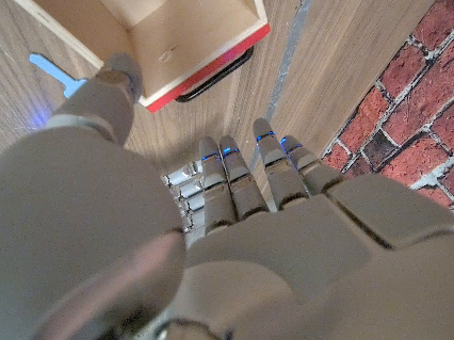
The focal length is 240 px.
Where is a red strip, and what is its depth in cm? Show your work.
Pixel: (227, 57)
Opposite edges: (149, 110), (270, 28)
Size in pixels = √((270 - 149)² + (110 - 28)²) = 146 px
Physical size ≈ 11.3 cm
Distance = focal length · physical size / size in pixels = 240 · 11.3 / 146 = 18.6 cm
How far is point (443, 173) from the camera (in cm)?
44.7
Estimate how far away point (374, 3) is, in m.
0.335
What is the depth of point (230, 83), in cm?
33.9
